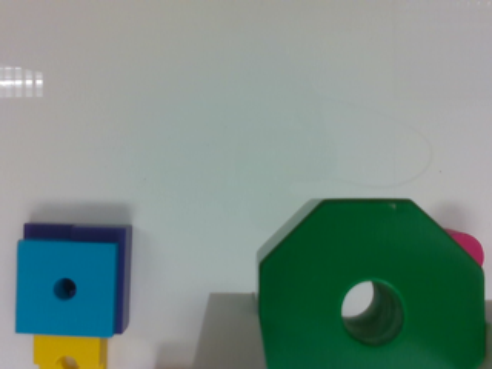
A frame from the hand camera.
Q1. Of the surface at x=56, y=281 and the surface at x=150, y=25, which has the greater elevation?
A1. the surface at x=56, y=281

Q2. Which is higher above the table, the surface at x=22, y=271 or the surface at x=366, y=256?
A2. the surface at x=366, y=256

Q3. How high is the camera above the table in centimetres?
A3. 36.5 cm

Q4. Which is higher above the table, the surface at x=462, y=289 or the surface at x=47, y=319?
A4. the surface at x=462, y=289

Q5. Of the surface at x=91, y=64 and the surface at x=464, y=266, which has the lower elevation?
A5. the surface at x=91, y=64

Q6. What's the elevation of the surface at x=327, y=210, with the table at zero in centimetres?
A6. 25.8 cm

